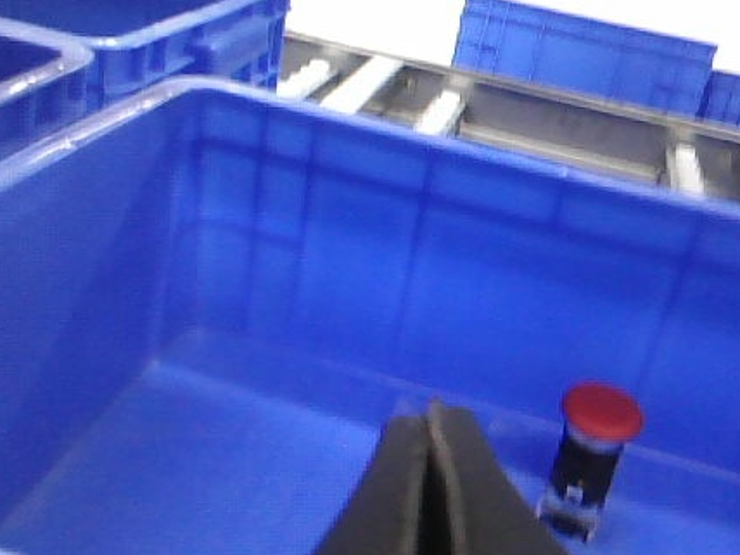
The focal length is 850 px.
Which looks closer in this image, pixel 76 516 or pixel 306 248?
pixel 76 516

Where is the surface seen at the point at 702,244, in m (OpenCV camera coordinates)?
(0.166, -0.016, 0.419)

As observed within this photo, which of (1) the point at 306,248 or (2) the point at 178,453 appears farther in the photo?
(1) the point at 306,248

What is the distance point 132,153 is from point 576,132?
0.791 metres

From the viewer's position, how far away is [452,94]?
1101 mm

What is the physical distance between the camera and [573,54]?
1.416 meters

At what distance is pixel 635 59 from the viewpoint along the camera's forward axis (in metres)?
1.413

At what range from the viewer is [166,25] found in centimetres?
54.8

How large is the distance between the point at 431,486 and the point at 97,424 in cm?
38.3

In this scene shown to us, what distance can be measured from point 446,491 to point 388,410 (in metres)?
0.401

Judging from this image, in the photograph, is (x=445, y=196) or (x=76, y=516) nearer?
(x=76, y=516)

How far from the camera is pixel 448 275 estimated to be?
464mm

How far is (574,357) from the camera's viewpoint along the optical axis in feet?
1.533

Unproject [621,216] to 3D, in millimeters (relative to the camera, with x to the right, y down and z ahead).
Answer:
(127, -30, 423)

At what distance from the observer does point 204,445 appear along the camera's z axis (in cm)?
44.7

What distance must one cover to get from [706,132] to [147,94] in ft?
2.746

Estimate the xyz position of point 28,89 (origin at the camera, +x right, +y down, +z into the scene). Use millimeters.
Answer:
(-164, -91, 418)

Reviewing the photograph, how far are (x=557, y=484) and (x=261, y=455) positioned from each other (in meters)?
0.150

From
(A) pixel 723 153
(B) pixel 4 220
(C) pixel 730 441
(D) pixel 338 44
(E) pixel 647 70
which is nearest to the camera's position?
(B) pixel 4 220

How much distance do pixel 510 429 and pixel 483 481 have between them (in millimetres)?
406

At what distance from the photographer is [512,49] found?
1.422 m

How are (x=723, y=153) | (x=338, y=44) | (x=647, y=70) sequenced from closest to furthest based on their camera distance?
(x=723, y=153)
(x=338, y=44)
(x=647, y=70)

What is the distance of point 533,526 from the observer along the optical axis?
0.084m
